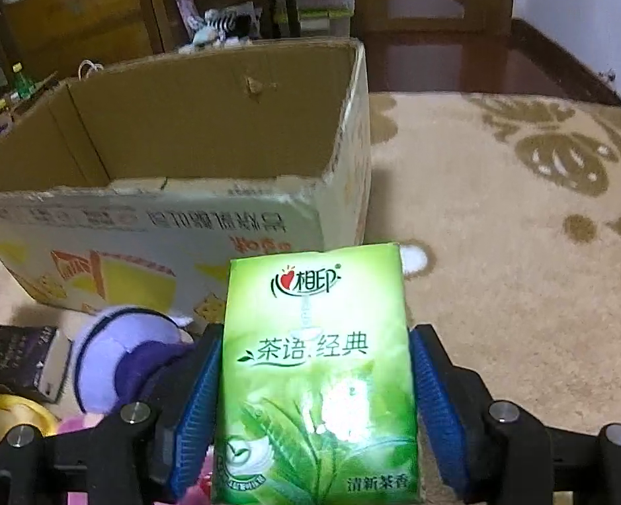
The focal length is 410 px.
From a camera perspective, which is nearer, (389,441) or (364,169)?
(389,441)

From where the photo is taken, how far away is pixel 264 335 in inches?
4.19

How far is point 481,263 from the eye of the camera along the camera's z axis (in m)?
0.230

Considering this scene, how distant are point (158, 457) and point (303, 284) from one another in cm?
6.1

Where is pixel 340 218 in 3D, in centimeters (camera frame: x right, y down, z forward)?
(1.2, -1.3, 16.0)

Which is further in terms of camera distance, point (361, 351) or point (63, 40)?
point (63, 40)

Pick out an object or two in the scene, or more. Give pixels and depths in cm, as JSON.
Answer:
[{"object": "green tissue pack", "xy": [317, 385], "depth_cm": 9.7}, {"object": "dark small box", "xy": [31, 362], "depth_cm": 20.2}]

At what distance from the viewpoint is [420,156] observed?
307mm

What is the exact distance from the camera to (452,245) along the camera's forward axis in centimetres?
24.3

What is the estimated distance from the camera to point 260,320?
109 millimetres

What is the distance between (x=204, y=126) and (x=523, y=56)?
1819 mm

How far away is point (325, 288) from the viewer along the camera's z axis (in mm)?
111

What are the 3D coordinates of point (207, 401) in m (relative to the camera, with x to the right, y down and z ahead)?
(-0.025, 0.036, 0.092)

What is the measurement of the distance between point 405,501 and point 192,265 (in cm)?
13.0

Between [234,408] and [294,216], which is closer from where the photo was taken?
[234,408]

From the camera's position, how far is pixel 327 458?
0.088 metres

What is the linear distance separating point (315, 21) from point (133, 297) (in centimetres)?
139.2

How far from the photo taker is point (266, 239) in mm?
152
